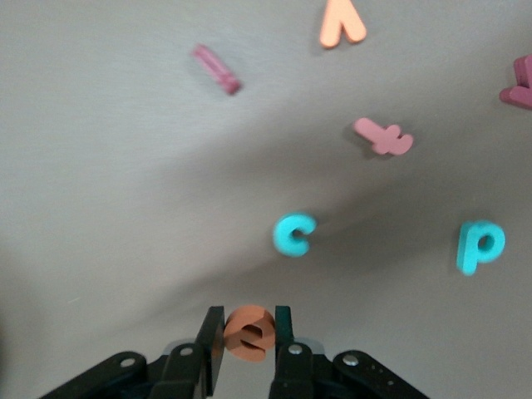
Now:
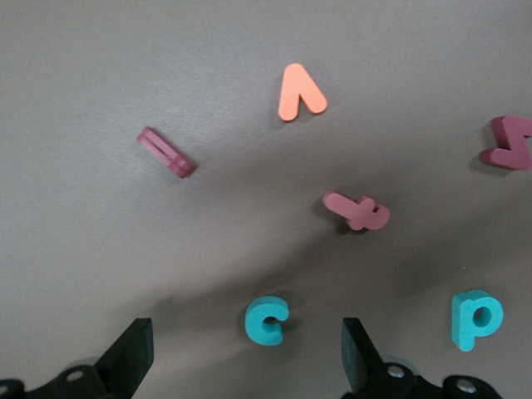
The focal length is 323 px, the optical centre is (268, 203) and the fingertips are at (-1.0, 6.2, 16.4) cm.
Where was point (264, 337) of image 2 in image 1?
[290, 247]
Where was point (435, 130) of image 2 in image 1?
[462, 67]
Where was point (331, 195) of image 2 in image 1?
[362, 121]
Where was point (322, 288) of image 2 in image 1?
[346, 206]
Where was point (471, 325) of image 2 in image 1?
[475, 250]
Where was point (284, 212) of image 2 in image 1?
[318, 134]
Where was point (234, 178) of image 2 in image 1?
[276, 99]
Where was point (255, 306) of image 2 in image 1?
[284, 219]
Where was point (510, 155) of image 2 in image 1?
[528, 92]
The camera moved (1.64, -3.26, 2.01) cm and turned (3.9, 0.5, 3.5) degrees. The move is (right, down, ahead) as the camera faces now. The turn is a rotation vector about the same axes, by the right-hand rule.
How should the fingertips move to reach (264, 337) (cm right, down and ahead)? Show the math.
Same point in image 1: (290, 247)
Lens distortion: small
With the camera's turn undone = (290, 247) rotated by (-3.9, -0.5, -3.5) degrees = (291, 268)
Parallax in y = 268 - 337 = -69 px
Pixels from centre = 268 - 203 = 65 px
Depth = (focal length * move down - pixels from centre * move ahead) / parallax = (323 * (-3.26) - 65 * 2.01) / (-69) = (-1052.98 - 130.65) / (-69) = -1183.63 / (-69) = 17.2 cm
Right of the camera = (x - centre x) * depth / focal length = (264 - 268) * 17.2 / 323 = -0.2 cm
Down from the camera = (y - centre y) * depth / focal length = (337 - 203) * 17.2 / 323 = 7.1 cm
From the fingertips = (right, down, depth) - fingertips = (-0.2, 7.1, 17.2) - (-1.0, 6.2, 16.4) = (0.8, 0.9, 0.8) cm
Between the fingers? maybe
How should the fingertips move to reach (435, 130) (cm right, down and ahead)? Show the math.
Same point in image 1: (462, 67)
Lens distortion: small
With the camera's turn undone = (462, 67) rotated by (-3.9, -0.5, -3.5) degrees = (445, 82)
Parallax in y = 82 - 130 = -48 px
Pixels from centre = 82 - 203 = -121 px
Depth = (focal length * move down - pixels from centre * move ahead) / parallax = (323 * (-3.26) - (-121) * 2.01) / (-48) = (-1052.98 - (-243.21)) / (-48) = -809.77 / (-48) = 16.9 cm
Right of the camera = (x - centre x) * depth / focal length = (435 - 268) * 16.9 / 323 = 8.7 cm
Down from the camera = (y - centre y) * depth / focal length = (130 - 203) * 16.9 / 323 = -3.8 cm
From the fingertips = (right, down, depth) - fingertips = (8.7, -3.8, 16.9) - (-1.0, 6.2, 16.4) = (9.7, -10.0, 0.5) cm
Between the fingers? no
